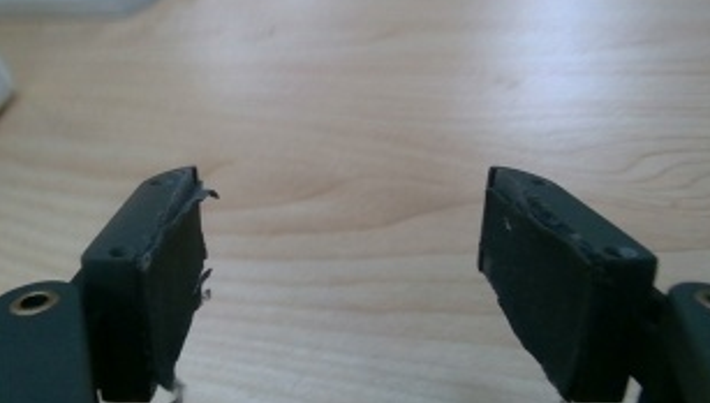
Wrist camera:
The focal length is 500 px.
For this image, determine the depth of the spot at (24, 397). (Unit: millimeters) 49 mm.
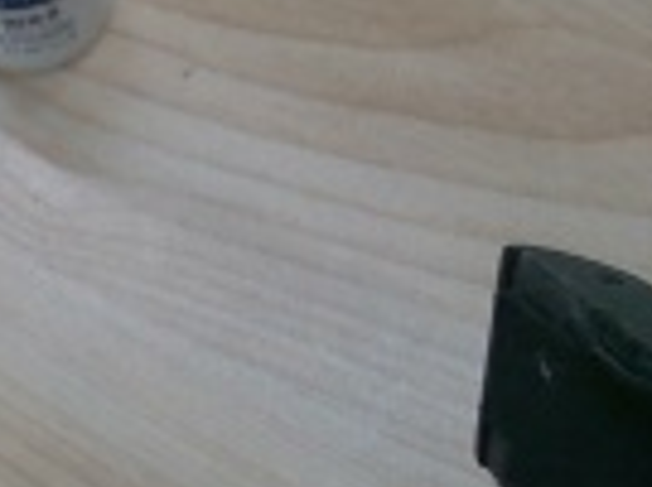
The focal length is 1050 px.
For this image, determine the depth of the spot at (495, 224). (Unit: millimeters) 196 mm.
